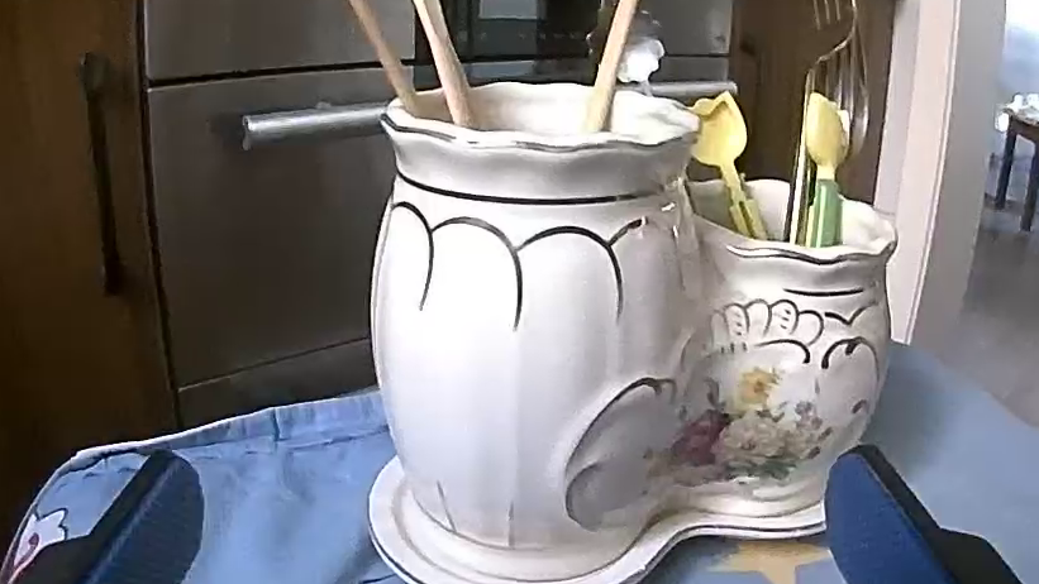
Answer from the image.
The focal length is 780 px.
Compute the position of the white ceramic cup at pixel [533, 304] relative to the camera in mm. Axis convention: x forward, y left, z up. Answer: (180, -6, -13)
